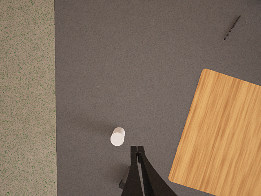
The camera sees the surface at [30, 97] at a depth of 117 cm.
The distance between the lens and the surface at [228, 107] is 32 cm.
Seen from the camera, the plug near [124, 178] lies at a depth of 30 cm.
